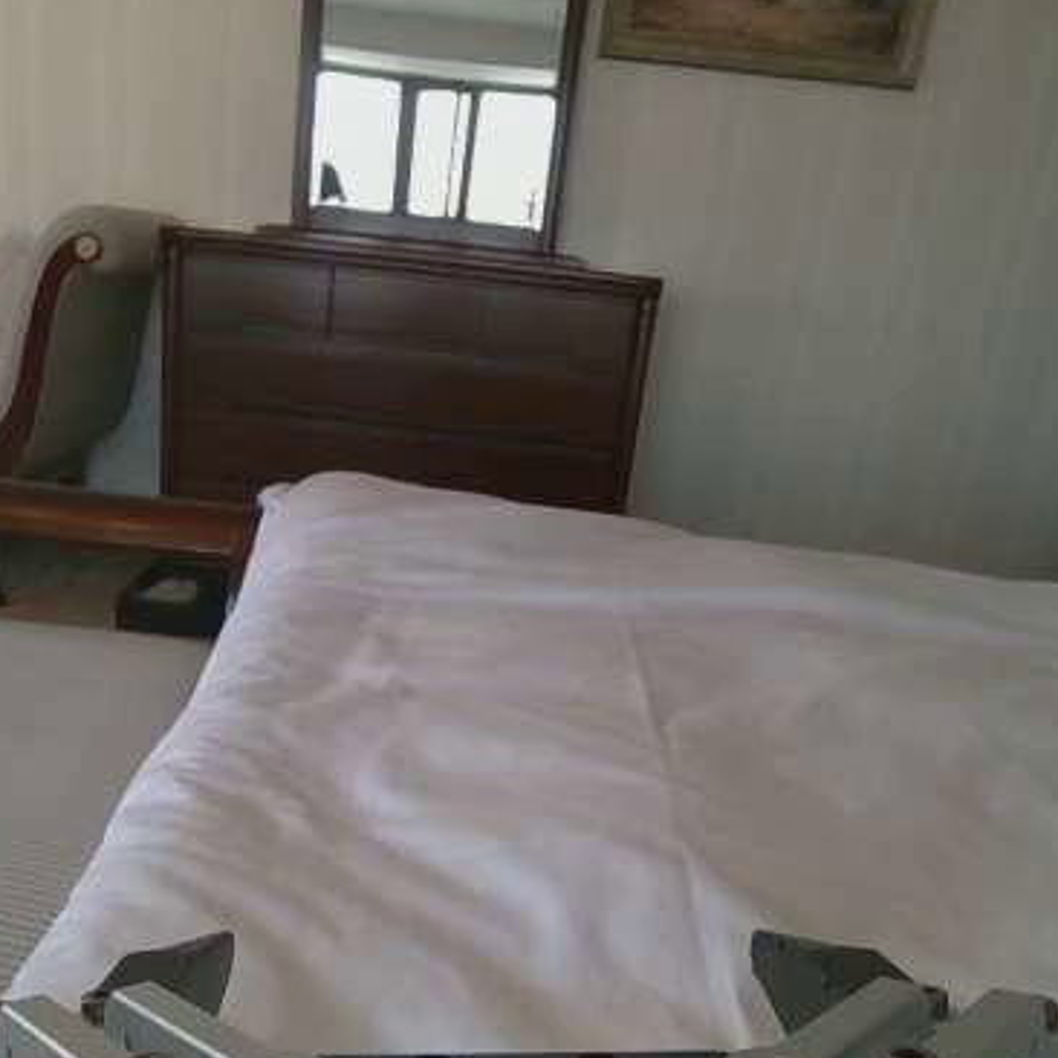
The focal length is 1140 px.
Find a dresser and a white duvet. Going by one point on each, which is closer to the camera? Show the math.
Dresser: pixel (391, 359), depth ≈ 262.3 cm
White duvet: pixel (495, 779), depth ≈ 64.3 cm
Depths: 64.3 < 262.3
Answer: white duvet
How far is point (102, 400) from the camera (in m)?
2.825
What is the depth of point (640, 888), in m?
0.538
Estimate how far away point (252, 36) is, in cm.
281.9
